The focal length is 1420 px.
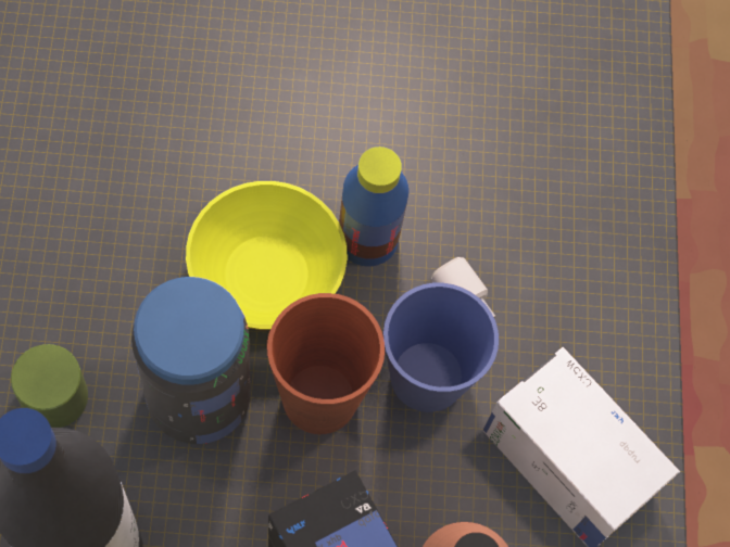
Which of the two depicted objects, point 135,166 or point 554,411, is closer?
point 554,411

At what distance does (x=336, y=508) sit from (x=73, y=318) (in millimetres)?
279

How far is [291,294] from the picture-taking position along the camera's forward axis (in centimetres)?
107.5

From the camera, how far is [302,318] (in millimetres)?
977

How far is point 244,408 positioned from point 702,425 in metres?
1.165

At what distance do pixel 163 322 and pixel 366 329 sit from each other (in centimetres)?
14.4

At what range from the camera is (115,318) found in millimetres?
1062

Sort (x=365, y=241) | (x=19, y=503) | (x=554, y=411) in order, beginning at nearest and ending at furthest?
(x=19, y=503)
(x=554, y=411)
(x=365, y=241)

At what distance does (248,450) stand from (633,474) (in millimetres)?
275

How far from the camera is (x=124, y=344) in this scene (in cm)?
105.5

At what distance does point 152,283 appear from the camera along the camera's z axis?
1.075 m

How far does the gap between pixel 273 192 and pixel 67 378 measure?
0.688ft

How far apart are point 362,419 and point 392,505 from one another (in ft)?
0.221

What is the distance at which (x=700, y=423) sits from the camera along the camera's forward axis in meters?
2.032

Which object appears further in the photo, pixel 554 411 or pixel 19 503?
pixel 554 411

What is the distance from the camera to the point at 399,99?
3.773 feet

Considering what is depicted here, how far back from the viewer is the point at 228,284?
107.4cm

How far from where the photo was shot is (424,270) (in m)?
1.094

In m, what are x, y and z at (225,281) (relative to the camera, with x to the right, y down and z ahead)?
(-0.106, 0.006, 1.074)

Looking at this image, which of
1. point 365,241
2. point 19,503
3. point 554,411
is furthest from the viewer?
point 365,241

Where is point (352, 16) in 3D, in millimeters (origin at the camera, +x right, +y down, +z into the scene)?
(-10, -213, 1177)

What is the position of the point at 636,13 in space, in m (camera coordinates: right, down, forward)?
(0.228, -0.219, 1.196)
